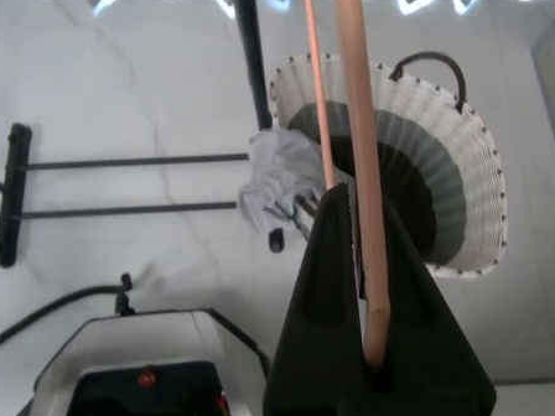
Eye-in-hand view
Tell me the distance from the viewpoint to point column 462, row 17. 128.8 centimetres
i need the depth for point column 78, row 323 109.1 centimetres
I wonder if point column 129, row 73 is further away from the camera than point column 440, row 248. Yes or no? yes
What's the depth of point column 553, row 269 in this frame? 106.9 centimetres
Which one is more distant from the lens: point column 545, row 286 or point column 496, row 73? point column 496, row 73
